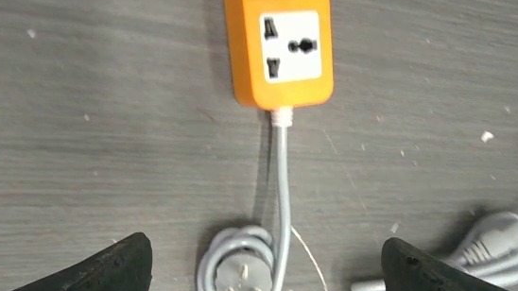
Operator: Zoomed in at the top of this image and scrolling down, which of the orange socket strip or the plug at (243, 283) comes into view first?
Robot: the orange socket strip
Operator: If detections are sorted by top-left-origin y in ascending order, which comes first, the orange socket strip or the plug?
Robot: the orange socket strip
